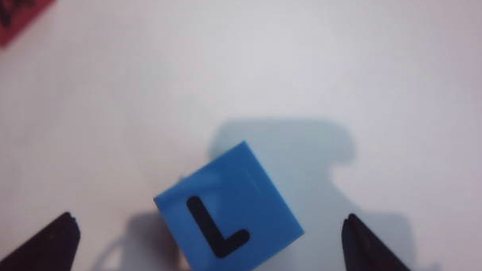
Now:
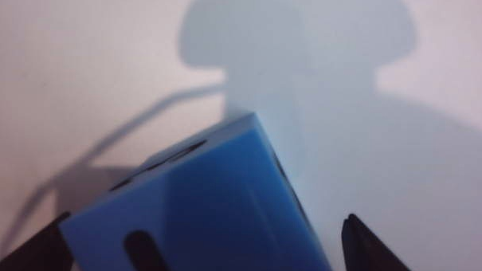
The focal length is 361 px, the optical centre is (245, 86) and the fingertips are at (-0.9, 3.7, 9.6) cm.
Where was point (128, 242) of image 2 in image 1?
[189, 204]
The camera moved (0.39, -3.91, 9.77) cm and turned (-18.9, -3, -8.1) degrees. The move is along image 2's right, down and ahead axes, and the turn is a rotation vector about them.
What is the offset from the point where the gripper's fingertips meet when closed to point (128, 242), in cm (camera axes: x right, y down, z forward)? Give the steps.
Match in image 1: (189, 204)
Lens distortion: small
With the camera's turn undone = (189, 204) rotated by (18.9, 3, 8.1) degrees = (203, 74)
Shift in y = 74 - 242 = -168 px
Pixels from centre = 74 - 86 = -12 px
Depth = (focal length × move down - pixels from centre × move ahead) / shift = (361 × (-3.91) - (-12) × 9.77) / (-168) = (-1411.51 - (-117.24)) / (-168) = -1294.27 / (-168) = 7.7 cm
Right of the camera = (x - centre x) × depth / focal length = (128 - 245) × 7.7 / 361 = -2.5 cm
Down from the camera = (y - centre y) × depth / focal length = (242 - 86) × 7.7 / 361 = 3.3 cm
Offset = (right, down, depth) - fingertips = (-2.5, 3.3, 7.7) - (-0.9, 3.7, 9.6) = (-1.6, -0.4, -1.9) cm
Between the fingers? maybe
